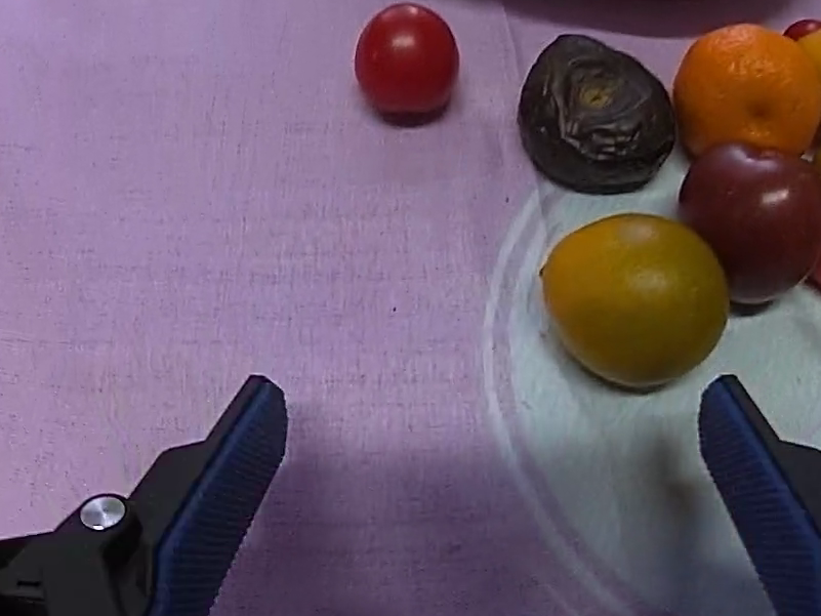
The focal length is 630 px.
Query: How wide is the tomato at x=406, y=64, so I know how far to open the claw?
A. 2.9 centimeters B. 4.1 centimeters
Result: A. 2.9 centimeters
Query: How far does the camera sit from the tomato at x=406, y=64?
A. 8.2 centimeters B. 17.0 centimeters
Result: B. 17.0 centimeters
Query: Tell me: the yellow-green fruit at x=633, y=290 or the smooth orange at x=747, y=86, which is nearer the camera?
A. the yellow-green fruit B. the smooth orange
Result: A. the yellow-green fruit
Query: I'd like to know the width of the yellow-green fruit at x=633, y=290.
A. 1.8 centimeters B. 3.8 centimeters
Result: B. 3.8 centimeters
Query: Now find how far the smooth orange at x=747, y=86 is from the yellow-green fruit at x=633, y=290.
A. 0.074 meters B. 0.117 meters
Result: A. 0.074 meters
